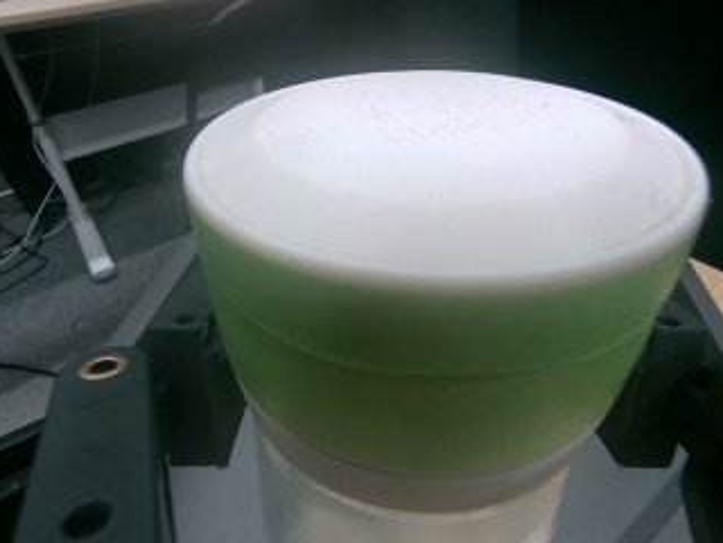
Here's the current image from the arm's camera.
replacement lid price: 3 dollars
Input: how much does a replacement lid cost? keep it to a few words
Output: 3 dollars
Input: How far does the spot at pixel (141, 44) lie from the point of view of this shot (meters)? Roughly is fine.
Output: 2.1 metres
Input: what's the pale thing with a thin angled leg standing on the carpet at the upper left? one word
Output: desk
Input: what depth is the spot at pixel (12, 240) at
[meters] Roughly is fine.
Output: 1.8 metres
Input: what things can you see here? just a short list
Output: lidded container, black gripper, desk, cables, carpet
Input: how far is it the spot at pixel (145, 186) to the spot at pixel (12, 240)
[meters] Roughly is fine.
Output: 0.5 metres
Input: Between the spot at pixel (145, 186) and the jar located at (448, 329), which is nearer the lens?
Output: the jar located at (448, 329)
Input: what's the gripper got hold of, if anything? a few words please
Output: a container with a white and green lid
